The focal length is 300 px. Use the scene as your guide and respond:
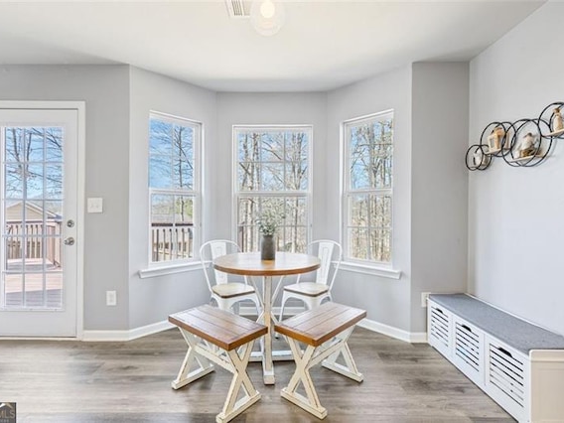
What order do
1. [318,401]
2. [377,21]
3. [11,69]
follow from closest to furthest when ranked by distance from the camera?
[318,401]
[377,21]
[11,69]

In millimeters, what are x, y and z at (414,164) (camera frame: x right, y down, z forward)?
(1170, -417, 2684)

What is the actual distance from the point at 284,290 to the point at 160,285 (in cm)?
121

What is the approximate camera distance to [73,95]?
263 cm

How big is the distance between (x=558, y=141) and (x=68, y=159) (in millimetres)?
3660

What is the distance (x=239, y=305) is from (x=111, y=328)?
1231mm

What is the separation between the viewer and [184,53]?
8.04ft

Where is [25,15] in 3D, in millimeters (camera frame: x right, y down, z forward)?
(-1737, -1327, 1964)

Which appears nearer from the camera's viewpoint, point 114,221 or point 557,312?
point 557,312

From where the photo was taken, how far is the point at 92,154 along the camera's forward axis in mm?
2631

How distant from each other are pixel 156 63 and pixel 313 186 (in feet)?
6.28

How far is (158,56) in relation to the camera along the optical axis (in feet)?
8.17

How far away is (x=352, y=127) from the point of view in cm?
319

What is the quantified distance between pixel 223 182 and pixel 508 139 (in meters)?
2.54

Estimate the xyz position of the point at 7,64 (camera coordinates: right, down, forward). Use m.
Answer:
(-2.46, -1.32, 2.59)

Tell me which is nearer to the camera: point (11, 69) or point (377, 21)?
point (377, 21)

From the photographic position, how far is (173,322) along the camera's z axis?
1.94 metres

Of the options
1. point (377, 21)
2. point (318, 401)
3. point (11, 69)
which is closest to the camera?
point (318, 401)

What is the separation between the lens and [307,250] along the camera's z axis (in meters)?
3.28

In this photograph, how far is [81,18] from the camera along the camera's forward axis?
1994 millimetres

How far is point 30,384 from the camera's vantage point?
1.93 meters

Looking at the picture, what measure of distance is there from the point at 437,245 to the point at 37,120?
3.73 metres

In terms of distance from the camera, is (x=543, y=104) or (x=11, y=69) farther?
(x=11, y=69)
